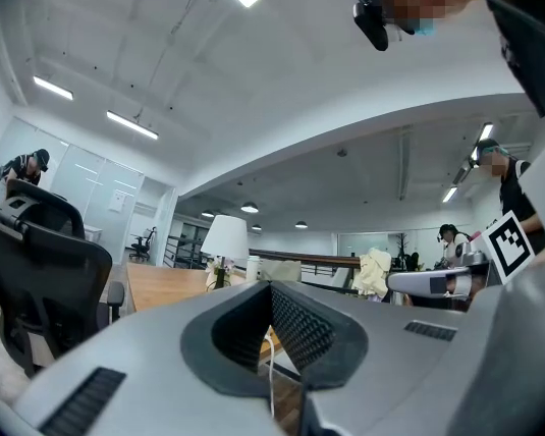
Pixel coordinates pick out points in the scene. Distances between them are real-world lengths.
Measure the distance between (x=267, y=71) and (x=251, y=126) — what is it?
1.010m

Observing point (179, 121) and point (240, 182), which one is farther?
point (240, 182)

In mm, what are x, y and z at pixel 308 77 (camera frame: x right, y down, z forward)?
(518, -1997, 1660)

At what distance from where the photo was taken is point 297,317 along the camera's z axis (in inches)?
3.00

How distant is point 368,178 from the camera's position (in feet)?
12.559

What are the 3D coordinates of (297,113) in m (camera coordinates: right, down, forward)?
(0.321, -1.301, 1.651)

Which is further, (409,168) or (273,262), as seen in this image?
(409,168)

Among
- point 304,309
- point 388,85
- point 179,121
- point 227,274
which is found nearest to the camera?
point 304,309

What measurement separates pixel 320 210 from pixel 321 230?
0.800 meters

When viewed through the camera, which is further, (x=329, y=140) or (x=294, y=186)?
(x=294, y=186)

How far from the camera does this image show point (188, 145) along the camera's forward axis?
3.731 meters

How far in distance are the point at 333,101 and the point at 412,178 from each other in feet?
13.060

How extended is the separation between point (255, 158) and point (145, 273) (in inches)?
69.40

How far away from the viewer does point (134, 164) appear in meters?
2.840

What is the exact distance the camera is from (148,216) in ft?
12.768

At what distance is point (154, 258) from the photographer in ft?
11.891

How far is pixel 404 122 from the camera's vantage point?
3.200 ft

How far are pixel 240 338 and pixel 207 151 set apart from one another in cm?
396.7

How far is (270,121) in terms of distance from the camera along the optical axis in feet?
6.446

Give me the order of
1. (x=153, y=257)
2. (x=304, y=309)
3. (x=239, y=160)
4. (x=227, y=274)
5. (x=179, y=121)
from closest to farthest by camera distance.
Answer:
(x=304, y=309), (x=227, y=274), (x=239, y=160), (x=179, y=121), (x=153, y=257)

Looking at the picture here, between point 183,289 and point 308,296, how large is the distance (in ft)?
2.434

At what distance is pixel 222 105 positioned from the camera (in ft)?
8.506

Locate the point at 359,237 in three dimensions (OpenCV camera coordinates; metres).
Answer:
(3.265, 0.791, 5.366)
